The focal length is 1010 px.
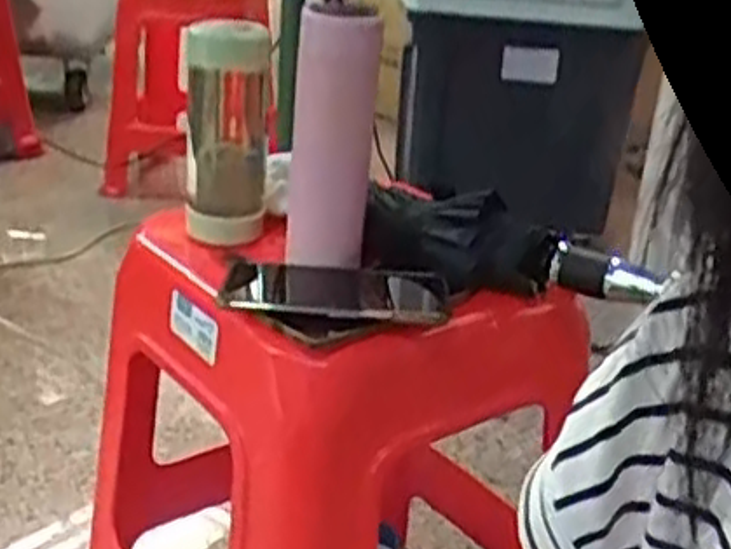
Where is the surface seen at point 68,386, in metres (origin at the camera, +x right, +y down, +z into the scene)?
(-0.426, 0.160, 1.436)

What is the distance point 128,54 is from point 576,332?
121.4cm

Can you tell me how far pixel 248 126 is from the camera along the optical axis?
76.6 centimetres

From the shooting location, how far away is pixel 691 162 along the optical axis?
1.000 meters

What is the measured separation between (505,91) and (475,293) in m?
0.945

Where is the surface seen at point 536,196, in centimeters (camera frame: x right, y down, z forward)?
(27.9, -12.8, 167.3)

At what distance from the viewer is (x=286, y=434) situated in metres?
0.711

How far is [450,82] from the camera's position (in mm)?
1576

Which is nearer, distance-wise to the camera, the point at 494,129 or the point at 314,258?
the point at 314,258

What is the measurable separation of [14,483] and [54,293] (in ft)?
1.537

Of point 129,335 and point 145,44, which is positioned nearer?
point 129,335

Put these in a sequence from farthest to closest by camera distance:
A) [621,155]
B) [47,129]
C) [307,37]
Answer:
[47,129]
[621,155]
[307,37]

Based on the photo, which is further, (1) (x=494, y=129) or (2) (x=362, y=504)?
(1) (x=494, y=129)

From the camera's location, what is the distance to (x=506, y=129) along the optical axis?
1627mm

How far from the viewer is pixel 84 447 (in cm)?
132.2

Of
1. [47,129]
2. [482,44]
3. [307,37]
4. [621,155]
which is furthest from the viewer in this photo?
[47,129]

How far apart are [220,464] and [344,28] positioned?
52.0 centimetres

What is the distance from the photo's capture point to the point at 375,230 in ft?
2.535

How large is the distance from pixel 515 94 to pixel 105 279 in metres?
0.747

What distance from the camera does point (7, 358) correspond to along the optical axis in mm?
1485

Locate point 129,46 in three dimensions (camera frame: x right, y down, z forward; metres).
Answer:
(-0.416, -0.404, 1.787)

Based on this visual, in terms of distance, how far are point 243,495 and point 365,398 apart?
0.121 meters

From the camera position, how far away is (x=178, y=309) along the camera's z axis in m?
0.744
